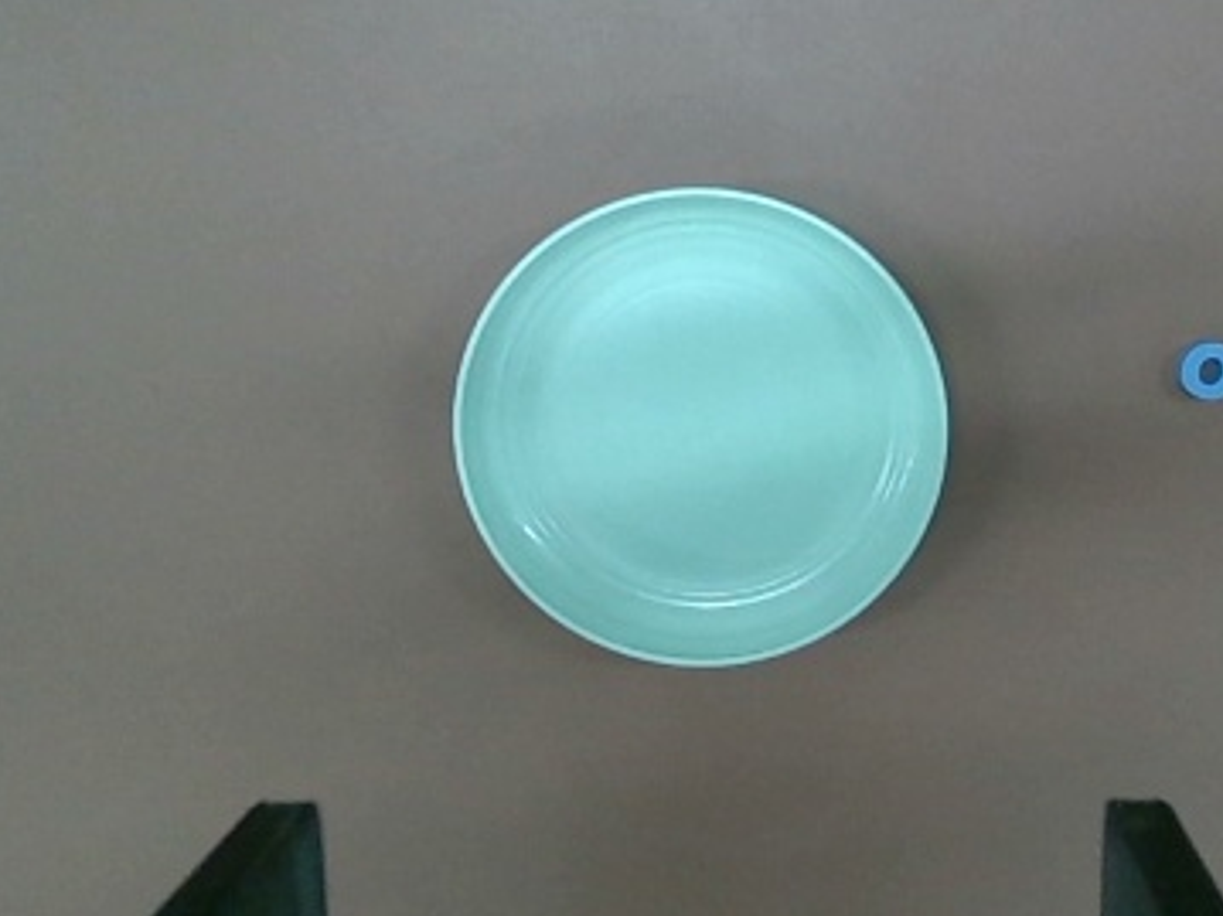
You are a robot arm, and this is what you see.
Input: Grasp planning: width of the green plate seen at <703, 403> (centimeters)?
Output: About 19.7 cm.
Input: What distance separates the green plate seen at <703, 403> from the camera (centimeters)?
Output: The camera is 54.8 cm from the green plate seen at <703, 403>.
